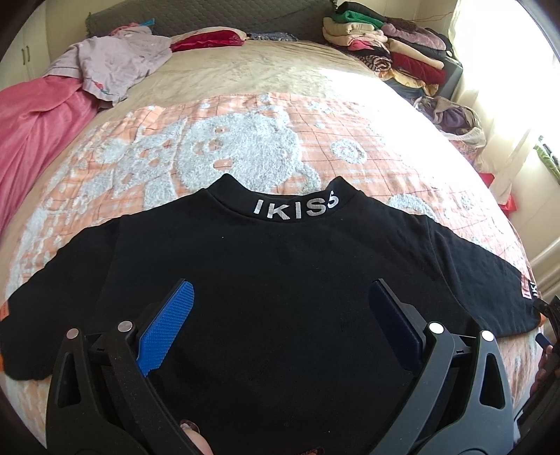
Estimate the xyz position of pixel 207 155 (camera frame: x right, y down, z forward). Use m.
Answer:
(-0.100, -0.093, 0.277)

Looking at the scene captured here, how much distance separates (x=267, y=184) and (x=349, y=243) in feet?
0.390

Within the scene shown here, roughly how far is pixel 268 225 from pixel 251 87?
1.391 feet

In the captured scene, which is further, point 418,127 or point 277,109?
point 418,127

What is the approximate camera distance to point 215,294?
0.541ft

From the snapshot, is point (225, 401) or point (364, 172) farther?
point (364, 172)

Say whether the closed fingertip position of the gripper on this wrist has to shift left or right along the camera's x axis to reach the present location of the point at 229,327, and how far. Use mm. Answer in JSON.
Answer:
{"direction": "left", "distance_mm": 39}

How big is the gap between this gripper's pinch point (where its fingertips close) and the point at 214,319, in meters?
0.070

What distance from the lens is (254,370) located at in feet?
0.435

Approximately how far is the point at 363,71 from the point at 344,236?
89.5 cm

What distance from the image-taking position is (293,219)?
0.215m

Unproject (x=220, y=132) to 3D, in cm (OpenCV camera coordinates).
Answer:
(-9.4, -14.6, 31.4)

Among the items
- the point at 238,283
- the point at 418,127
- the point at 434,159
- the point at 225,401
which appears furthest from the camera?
the point at 418,127

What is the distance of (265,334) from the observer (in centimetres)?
14.9

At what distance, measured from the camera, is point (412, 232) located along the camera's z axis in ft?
0.710

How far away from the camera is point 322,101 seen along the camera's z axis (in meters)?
0.440

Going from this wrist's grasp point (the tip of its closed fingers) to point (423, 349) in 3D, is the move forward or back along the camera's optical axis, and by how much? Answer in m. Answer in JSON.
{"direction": "back", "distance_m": 0.074}

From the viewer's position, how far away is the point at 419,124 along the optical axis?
454 millimetres

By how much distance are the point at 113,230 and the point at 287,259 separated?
0.182 meters

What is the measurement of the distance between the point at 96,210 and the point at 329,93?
56.4 centimetres

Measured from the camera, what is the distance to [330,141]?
0.332 meters

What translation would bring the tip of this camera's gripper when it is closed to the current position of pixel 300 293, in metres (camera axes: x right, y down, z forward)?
(0.018, 0.023, 0.042)

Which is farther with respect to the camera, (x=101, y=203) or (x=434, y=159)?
(x=434, y=159)

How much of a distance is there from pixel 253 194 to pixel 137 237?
0.129 metres

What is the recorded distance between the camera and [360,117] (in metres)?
0.408

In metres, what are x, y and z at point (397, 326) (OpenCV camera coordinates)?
(0.050, 0.044, 0.074)

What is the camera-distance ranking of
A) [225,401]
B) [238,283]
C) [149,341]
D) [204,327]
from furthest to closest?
1. [238,283]
2. [204,327]
3. [225,401]
4. [149,341]
